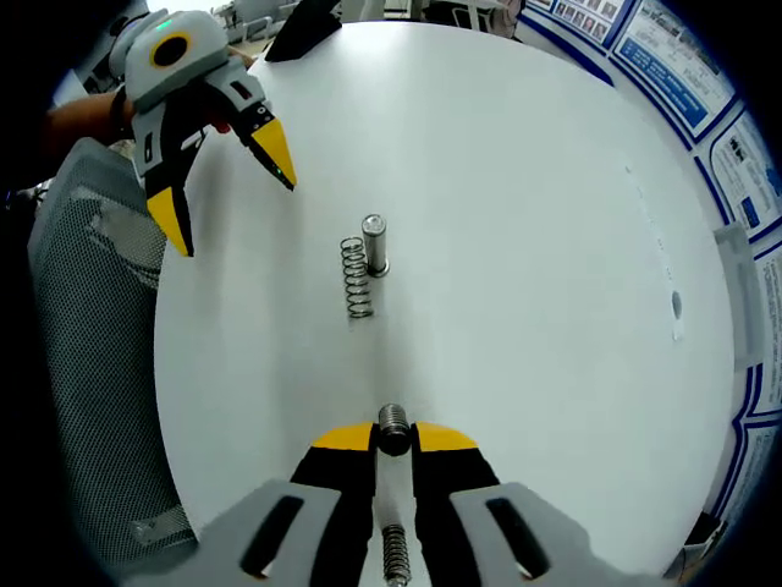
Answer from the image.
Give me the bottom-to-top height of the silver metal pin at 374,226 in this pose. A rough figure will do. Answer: 58 mm
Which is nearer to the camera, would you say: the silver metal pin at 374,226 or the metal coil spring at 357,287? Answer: The silver metal pin
